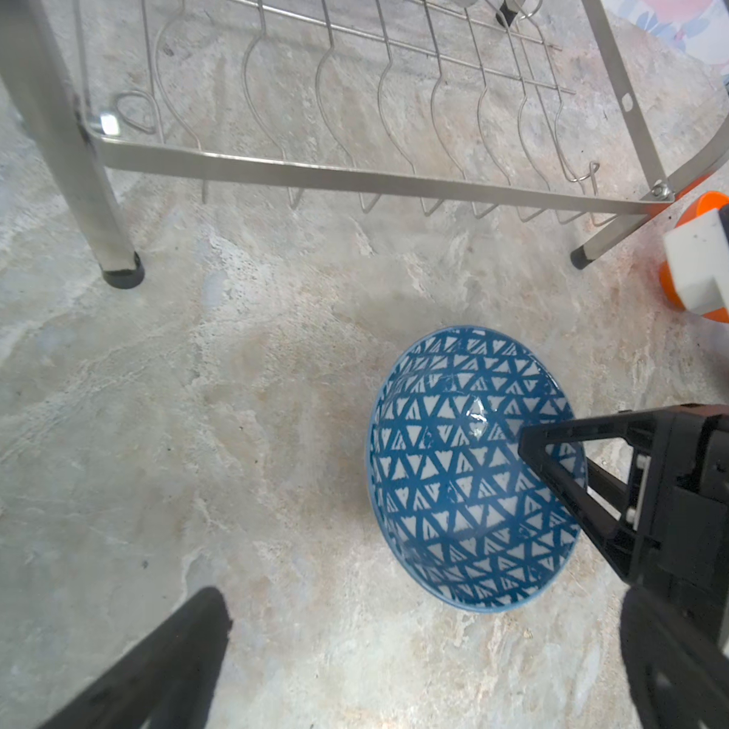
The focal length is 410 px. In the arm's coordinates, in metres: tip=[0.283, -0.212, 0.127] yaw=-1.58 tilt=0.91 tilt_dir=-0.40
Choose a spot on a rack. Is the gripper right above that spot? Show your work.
Rack: at (463, 163)
Going straight down, the gripper lands at: (318, 565)
Gap right in the image ≈ 0.085 m
Gap up in the image ≈ 0.257 m
Image right, in the arm's axes = (cos(yaw), sin(yaw)) = (cos(-1.58), sin(-1.58)) = (-0.009, -1.000)
Image up, in the arm's axes = (-sin(yaw), cos(yaw)) = (1.000, -0.009)
Move = gap right * image right + gap up * image up = 0.085 * (-0.009, -1.000) + 0.257 * (1.000, -0.009) = (0.256, -0.087) m
Goal = tip + move = (0.283, -0.212) + (0.256, -0.087) = (0.539, -0.299) m
Distance to move = sqrt(0.256^2 + (-0.087)^2) = 0.270 m
Lined up (within 0.02 m)? 0.270 >= 0.02, so no
